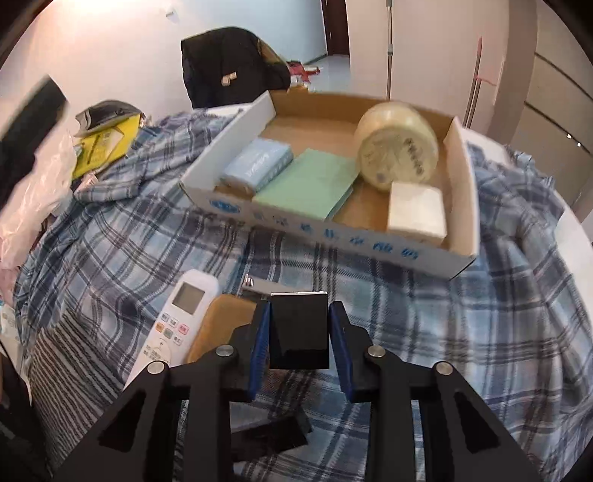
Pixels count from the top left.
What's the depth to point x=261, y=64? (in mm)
about 1015mm

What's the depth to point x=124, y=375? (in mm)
about 128mm

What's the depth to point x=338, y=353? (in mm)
about 87mm

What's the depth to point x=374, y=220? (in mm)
about 181mm

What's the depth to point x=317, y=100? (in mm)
about 252mm

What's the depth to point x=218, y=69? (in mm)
about 1018mm

